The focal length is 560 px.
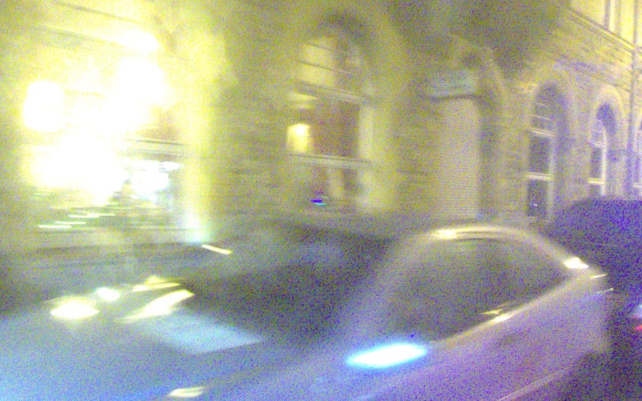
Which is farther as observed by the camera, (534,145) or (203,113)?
(534,145)

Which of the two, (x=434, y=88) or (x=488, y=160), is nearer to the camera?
(x=434, y=88)

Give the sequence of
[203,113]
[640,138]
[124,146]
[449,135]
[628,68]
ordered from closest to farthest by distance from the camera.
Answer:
[124,146] < [203,113] < [449,135] < [628,68] < [640,138]

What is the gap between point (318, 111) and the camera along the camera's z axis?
931cm

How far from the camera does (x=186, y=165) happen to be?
20.8ft

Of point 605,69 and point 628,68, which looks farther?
point 628,68

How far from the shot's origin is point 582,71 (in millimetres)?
13433

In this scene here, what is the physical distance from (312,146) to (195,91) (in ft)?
10.9

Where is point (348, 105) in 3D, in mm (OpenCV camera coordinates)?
(405, -1413, 8758)

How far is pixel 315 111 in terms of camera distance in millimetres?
9385

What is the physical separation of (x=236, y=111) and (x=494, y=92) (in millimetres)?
6107

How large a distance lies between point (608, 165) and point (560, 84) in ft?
13.8

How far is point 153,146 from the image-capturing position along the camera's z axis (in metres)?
6.00

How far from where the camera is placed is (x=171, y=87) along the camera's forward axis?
6.47m

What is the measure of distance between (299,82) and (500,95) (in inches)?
194

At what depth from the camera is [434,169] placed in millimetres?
9273

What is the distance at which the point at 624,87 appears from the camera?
15.3 metres

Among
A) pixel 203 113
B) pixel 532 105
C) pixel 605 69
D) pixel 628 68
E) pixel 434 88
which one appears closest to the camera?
pixel 203 113

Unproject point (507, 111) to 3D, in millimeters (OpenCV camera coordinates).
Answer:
(3484, -1612, 11013)

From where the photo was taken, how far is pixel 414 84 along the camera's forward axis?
8798mm

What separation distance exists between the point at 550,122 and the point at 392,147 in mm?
6335

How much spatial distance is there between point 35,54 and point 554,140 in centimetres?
1169

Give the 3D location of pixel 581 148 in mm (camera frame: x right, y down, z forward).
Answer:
(5938, -1134, 13606)
